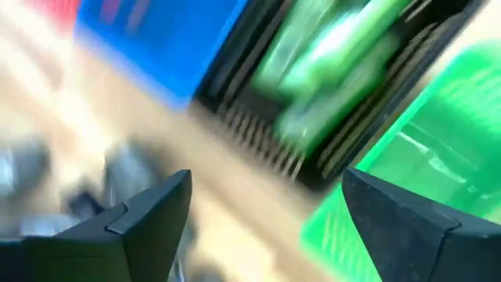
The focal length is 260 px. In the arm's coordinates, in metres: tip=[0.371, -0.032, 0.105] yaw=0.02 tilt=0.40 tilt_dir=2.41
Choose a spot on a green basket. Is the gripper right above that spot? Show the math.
Green basket: at (435, 153)
Going straight down, the gripper lands at: (297, 155)
Error right in the image ≈ 0.100 m
Error up in the image ≈ 0.002 m
Image right, in the arm's axes = (cos(yaw), sin(yaw)) = (cos(0.02), sin(0.02)) = (1.000, 0.020)
Image up, in the arm's axes = (-sin(yaw), cos(yaw)) = (-0.020, 1.000)
Move = error right · image right + error up · image up = 0.100 · (1.000, 0.020) + 0.002 · (-0.020, 1.000) = (0.100, 0.004) m
Goal = tip + move = (0.371, -0.032) + (0.100, 0.004) = (0.471, -0.028) m
Distance to move = √(0.100² + 0.004²) = 0.100 m
Lined up (within 0.02 m)? 0.100 ≥ 0.02, so no
